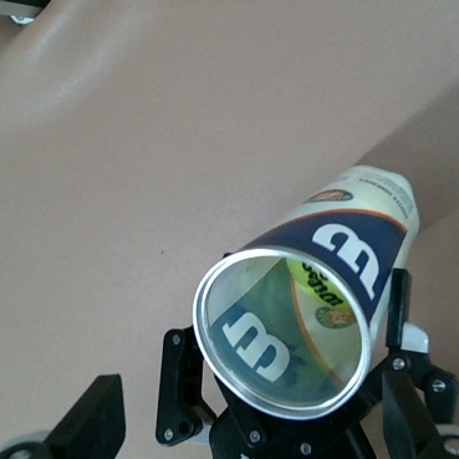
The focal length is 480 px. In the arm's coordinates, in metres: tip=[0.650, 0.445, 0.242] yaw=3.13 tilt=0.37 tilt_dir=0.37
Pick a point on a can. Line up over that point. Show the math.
Can: at (291, 307)
Spot straight below the gripper: (317, 291)
Gap right in the picture ≈ -0.011 m
Gap up in the picture ≈ -0.008 m
Picture right, in the arm's axes = (cos(yaw), sin(yaw)) = (cos(3.13), sin(3.13)) = (-1.000, 0.012)
Picture up, in the arm's axes = (-sin(yaw), cos(yaw)) = (-0.012, -1.000)
Move = gap right × picture right + gap up × picture up = -0.011 × (-1.000, 0.012) + (-0.008) × (-0.012, -1.000) = (0.011, 0.008) m
Target = tip + move = (0.650, 0.445) + (0.011, 0.008) = (0.661, 0.453) m
Distance to move = √(0.011² + 0.008²) = 0.014 m
Already lined up (within 0.02 m)? 0.014 < 0.02, so yes
